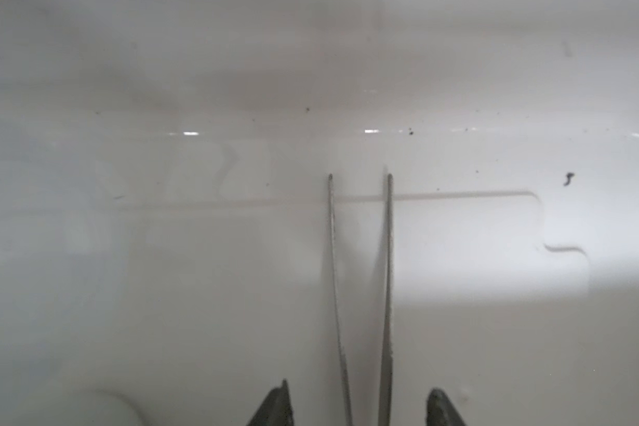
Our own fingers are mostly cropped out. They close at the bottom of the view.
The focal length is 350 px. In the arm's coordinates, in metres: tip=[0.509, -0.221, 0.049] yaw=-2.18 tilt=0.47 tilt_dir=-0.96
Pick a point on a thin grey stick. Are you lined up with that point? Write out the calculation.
Thin grey stick: at (345, 379)
Spot straight below the gripper: (343, 371)
Gap right in the picture: about 0.001 m
Gap up in the picture: about -0.003 m
Picture right, in the arm's axes = (cos(yaw), sin(yaw)) = (cos(-2.18), sin(-2.18)) = (-0.572, -0.820)
Picture up, in the arm's axes = (-sin(yaw), cos(yaw)) = (0.820, -0.572)
Move = gap right * picture right + gap up * picture up = 0.001 * (-0.572, -0.820) + (-0.003) * (0.820, -0.572) = (-0.003, 0.001) m
Target = tip + move = (0.509, -0.221) + (-0.003, 0.001) = (0.506, -0.220) m
Distance to move = sqrt((-0.003)^2 + 0.001^2) = 0.003 m
Lined up (within 0.02 m)? 0.003 < 0.02, so yes
